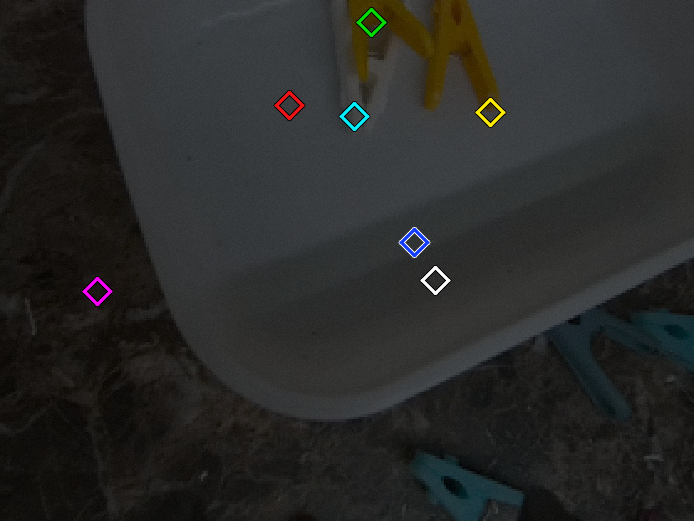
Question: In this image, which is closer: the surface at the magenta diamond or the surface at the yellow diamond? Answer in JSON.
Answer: {"answer": "surface at the magenta diamond"}

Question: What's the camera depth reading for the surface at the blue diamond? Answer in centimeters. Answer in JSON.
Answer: {"answer_cm": 24}

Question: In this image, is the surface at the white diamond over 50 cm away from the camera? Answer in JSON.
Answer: {"answer": false}

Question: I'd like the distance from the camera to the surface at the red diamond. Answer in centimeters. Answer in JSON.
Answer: {"answer_cm": 24}

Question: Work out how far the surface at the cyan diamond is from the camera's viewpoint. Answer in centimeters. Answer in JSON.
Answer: {"answer_cm": 24}

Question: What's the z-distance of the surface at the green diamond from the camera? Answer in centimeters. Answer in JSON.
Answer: {"answer_cm": 23}

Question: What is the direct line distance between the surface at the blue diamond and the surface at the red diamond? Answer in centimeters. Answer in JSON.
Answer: {"answer_cm": 7}

